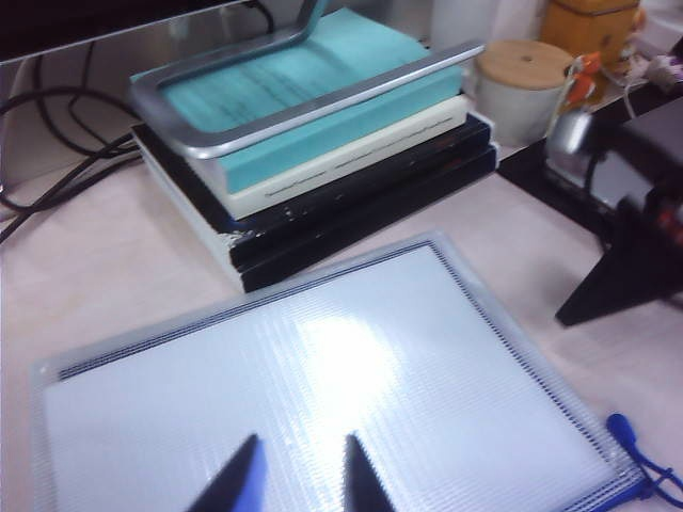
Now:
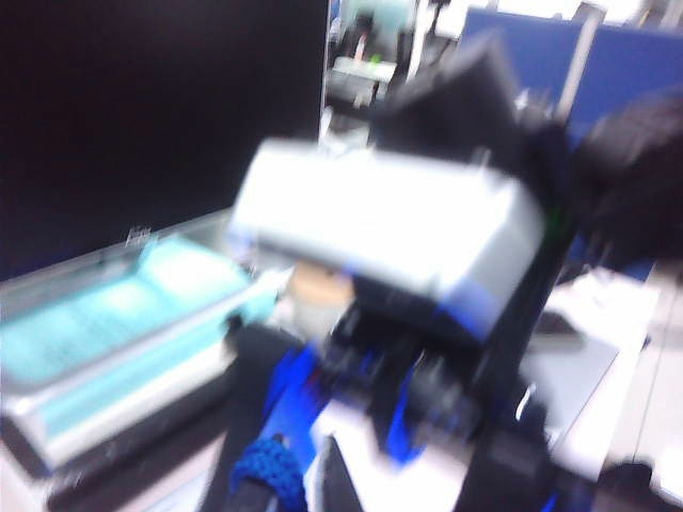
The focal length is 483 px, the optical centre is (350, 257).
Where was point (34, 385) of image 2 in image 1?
[214, 135]
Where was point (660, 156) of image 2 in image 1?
moved
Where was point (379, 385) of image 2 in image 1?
moved
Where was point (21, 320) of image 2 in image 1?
[197, 78]
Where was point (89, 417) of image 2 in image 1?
[267, 176]
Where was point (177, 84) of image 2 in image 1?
out of view
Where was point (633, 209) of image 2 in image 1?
moved
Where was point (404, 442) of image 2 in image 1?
moved
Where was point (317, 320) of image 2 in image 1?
[506, 111]
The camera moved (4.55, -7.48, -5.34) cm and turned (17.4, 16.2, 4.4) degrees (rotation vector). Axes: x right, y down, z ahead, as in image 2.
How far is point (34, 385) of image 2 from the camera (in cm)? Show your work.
Match in image 1: (214, 135)
Lens distortion: small
With the camera's turn undone = (214, 135) rotated by (-17.4, -16.2, -4.4) degrees = (50, 297)
Parallax in y = 297 - 385 = -88 px
Pixels from centre = 297 - 257 = 40 px
Depth = (focal length * move down - pixels from centre * move ahead) / parallax = (483 * (-7.48) - 40 * (-5.34)) / (-88) = (-3612.84 - (-213.6)) / (-88) = -3399.24 / (-88) = 38.6 cm
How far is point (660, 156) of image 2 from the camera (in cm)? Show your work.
Match in image 1: it moved, so can't triangulate
Estimated depth ~ 17.6 cm
